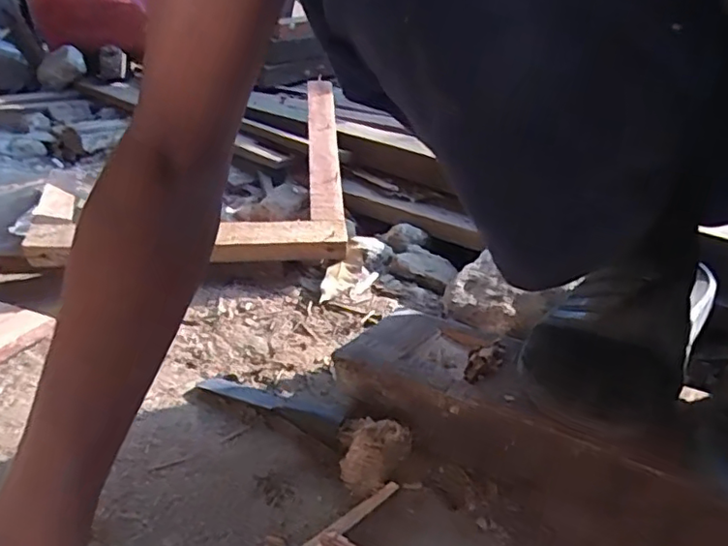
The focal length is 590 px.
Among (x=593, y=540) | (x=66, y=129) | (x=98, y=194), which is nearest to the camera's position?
(x=98, y=194)

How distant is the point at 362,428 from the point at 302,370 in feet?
0.487

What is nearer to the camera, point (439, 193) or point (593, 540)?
point (593, 540)

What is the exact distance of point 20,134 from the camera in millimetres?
1399

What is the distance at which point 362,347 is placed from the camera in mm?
494

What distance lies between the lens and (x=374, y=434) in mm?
419

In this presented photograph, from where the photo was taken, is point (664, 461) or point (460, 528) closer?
point (664, 461)

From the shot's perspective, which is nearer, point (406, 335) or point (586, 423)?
point (586, 423)

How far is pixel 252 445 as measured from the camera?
1.565 feet

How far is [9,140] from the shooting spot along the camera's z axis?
138.2cm

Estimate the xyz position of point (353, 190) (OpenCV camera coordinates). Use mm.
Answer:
(-15, -123, 875)

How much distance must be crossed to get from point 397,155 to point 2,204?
0.668 metres

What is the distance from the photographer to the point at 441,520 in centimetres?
40.4

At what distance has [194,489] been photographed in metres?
0.439

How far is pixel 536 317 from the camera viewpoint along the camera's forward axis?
551 millimetres

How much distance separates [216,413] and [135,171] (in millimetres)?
252

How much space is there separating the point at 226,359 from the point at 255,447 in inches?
5.13

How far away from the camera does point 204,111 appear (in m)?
0.326

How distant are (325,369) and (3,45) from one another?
1.831 metres

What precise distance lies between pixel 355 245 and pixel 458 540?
0.405 meters

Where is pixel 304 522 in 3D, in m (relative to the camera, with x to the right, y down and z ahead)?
(-0.041, 0.172, 0.407)

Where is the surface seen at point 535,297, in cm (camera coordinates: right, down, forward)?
(16.3, 2.3, 55.9)

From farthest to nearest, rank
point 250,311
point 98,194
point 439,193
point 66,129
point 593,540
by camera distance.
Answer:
point 66,129 > point 439,193 > point 250,311 > point 593,540 > point 98,194
